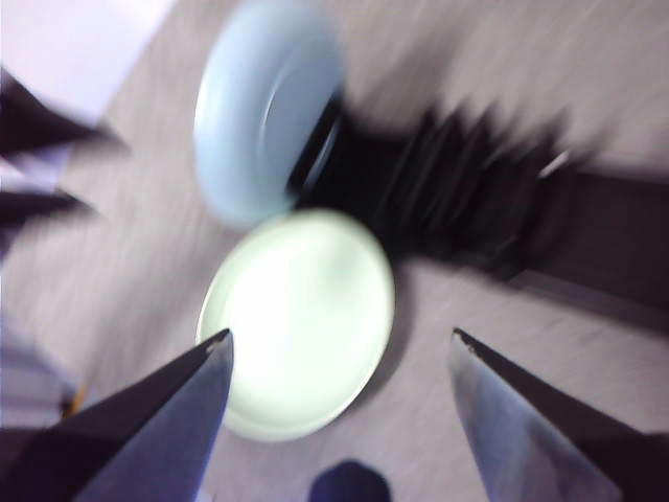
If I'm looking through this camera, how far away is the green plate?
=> around 17.1in
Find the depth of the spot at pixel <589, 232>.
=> around 13.4in
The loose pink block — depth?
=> No loose pink block in view, so I can't say.
